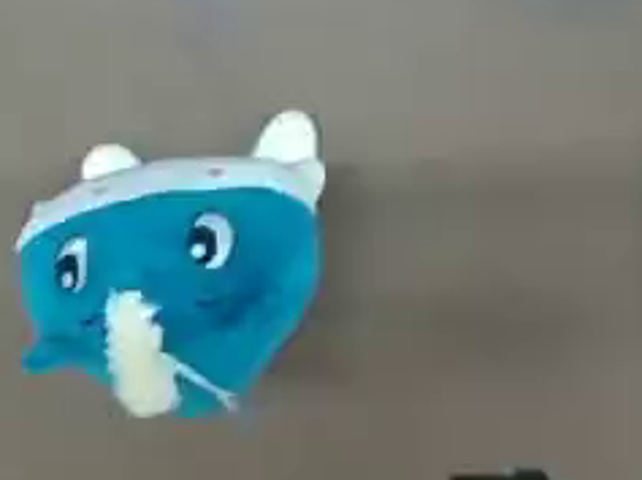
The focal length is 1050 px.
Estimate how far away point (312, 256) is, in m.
0.478
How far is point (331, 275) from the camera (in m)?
0.624
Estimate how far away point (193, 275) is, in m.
0.438
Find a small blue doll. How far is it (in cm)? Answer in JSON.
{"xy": [169, 272], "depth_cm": 43.6}
